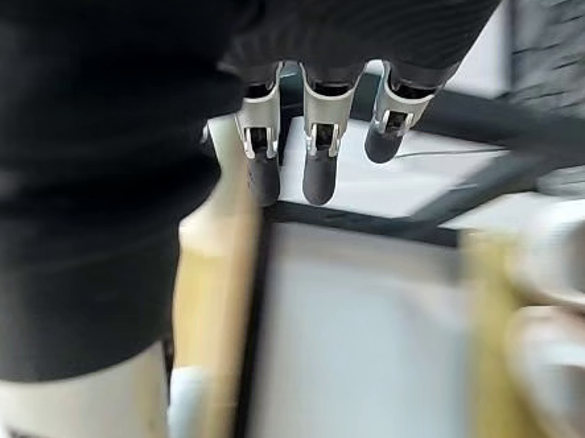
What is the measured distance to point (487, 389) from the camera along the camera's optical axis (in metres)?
0.435

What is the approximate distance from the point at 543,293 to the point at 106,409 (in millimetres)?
385

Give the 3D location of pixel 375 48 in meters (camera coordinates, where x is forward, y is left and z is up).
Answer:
(0.072, -0.015, 0.032)

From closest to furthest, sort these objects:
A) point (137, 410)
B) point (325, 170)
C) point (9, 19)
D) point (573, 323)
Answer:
point (9, 19)
point (137, 410)
point (325, 170)
point (573, 323)

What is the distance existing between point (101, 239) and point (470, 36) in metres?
0.071

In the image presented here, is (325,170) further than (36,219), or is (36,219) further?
(325,170)

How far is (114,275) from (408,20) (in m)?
0.060

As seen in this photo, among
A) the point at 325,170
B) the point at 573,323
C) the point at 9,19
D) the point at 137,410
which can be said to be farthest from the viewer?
the point at 573,323

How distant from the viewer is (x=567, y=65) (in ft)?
3.283

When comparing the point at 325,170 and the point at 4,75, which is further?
the point at 325,170

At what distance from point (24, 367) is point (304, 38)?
0.066 m

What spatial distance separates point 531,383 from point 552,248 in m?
0.118

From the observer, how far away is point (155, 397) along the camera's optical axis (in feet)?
0.228

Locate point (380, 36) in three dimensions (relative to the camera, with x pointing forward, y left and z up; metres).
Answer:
(0.068, -0.015, 0.032)

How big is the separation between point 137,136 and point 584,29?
126.8cm

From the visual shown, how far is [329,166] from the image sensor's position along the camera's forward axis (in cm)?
15.8

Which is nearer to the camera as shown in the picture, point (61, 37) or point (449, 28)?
point (61, 37)

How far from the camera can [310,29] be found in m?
0.066

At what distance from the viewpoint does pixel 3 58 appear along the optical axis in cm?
3.8

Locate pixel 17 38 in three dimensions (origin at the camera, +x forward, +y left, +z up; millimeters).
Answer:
(38, 26, 17)

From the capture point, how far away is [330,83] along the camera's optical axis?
0.336 ft

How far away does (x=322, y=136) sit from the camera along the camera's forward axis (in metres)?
0.138

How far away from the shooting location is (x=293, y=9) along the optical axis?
0.196ft
